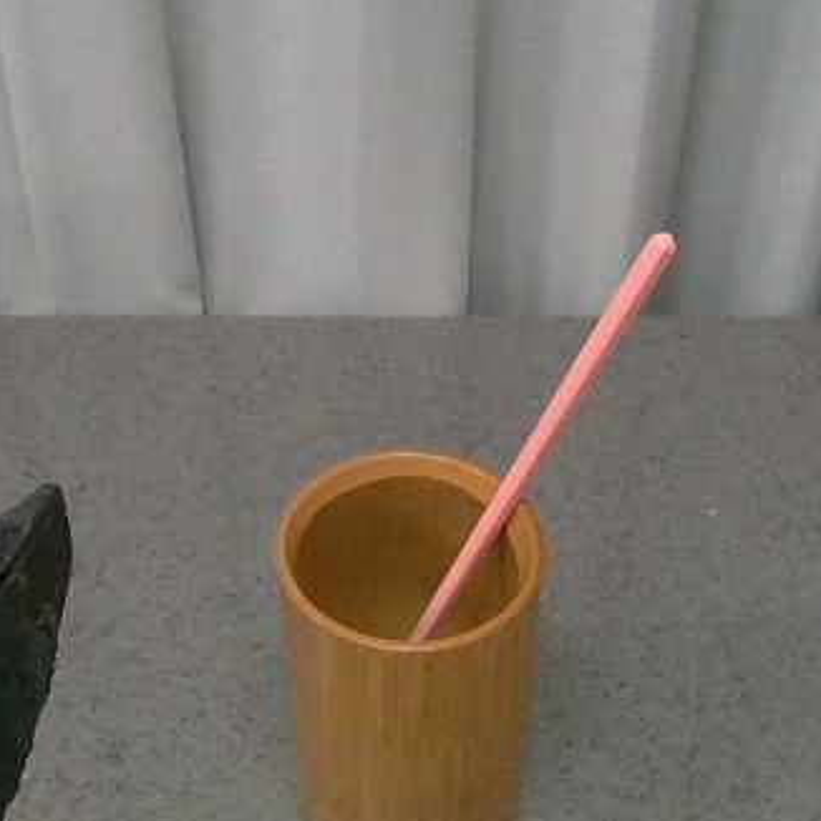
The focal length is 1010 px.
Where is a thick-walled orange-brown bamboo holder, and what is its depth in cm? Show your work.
Location: (409, 729)
Opposite edges: (288, 664), (532, 664)
Size in pixels = 532 − 288 = 244 px
True size ≈ 7.2 cm
Depth = focal length × true size / size in pixels = 1010 × 7.2 / 244 = 29.8 cm
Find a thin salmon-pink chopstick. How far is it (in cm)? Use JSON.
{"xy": [648, 268], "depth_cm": 28.9}
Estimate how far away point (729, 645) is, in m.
0.420
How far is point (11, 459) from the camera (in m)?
0.521
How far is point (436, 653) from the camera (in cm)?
26.8
